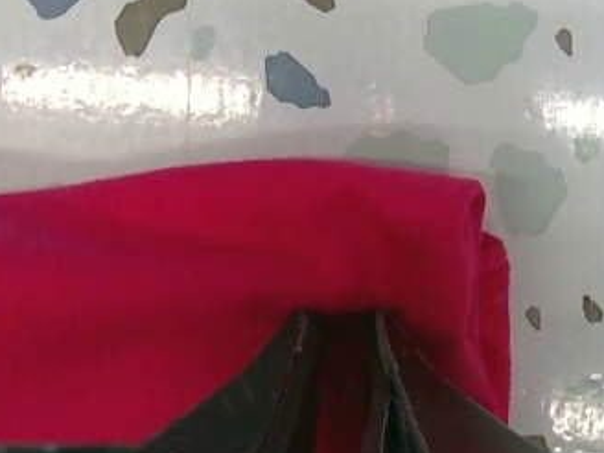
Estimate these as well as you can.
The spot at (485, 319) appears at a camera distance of 0.15 metres.
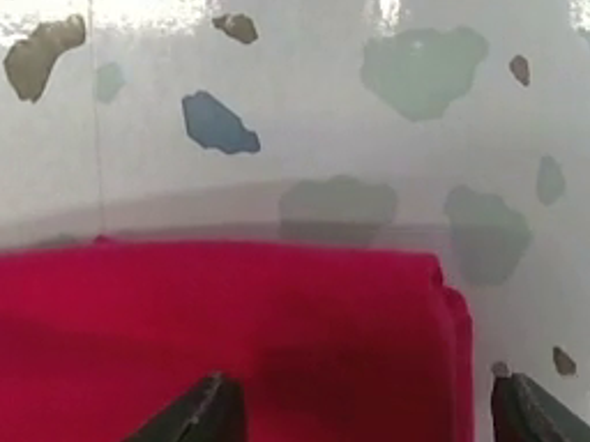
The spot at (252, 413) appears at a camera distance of 0.16 metres.
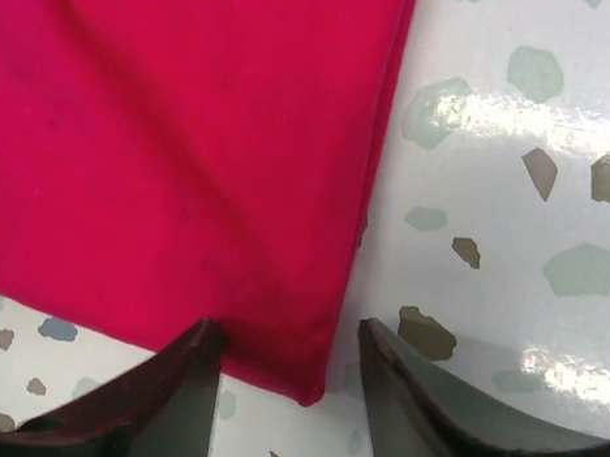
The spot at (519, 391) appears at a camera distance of 0.14 metres.
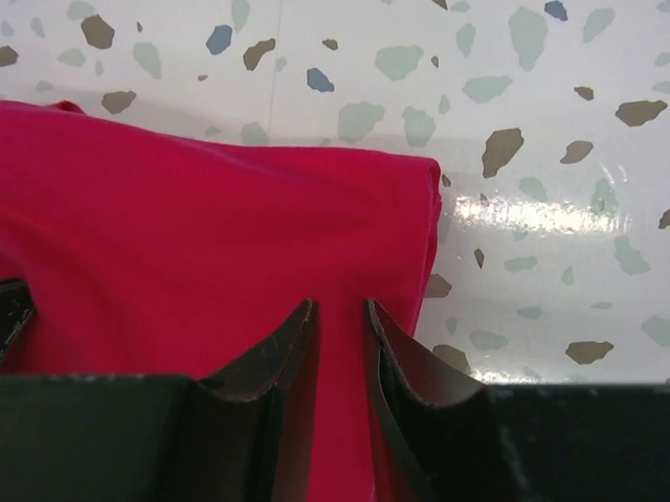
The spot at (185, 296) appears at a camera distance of 0.19 metres.
